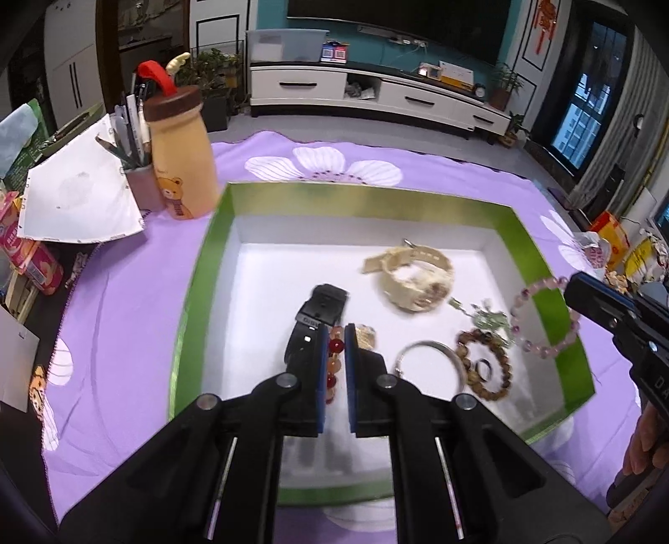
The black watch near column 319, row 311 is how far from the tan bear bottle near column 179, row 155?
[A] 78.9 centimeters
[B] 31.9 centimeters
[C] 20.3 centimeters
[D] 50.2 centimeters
C
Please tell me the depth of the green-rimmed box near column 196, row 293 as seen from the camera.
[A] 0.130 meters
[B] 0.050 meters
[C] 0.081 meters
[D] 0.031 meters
A
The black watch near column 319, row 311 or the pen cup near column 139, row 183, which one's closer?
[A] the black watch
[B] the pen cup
A
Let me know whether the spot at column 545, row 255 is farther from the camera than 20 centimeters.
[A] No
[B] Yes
B
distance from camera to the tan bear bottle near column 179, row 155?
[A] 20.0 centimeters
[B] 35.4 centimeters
A
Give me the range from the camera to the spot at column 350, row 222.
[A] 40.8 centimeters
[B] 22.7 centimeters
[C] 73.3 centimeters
B
